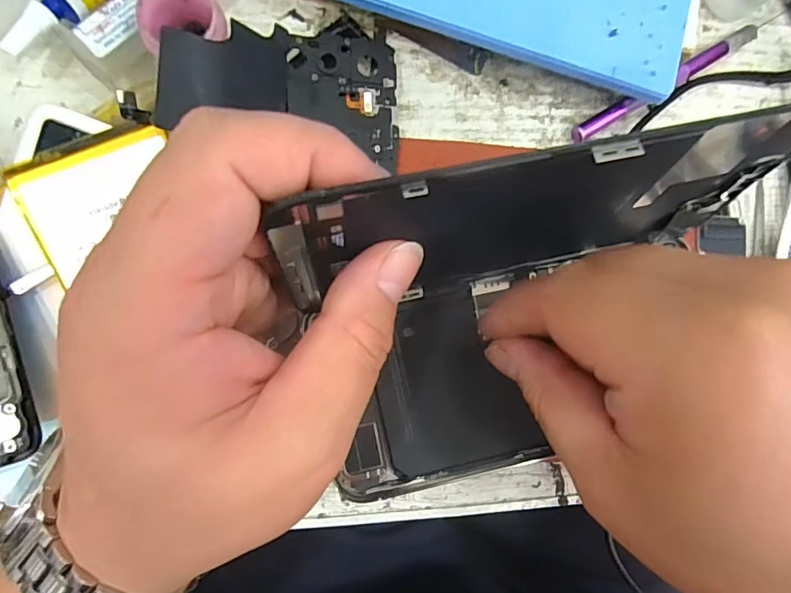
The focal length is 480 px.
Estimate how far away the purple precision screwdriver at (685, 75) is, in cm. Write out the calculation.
Edge pixels: (572, 140), (757, 30)
Actual size across the view ≈ 10.7 cm
Apparent size = √((757 − 572)² + (140 − 30)²) = 215 px
Distance from the camera = focal length × actual size / apparent size = 480 × 10.7 / 215 = 23.9 cm
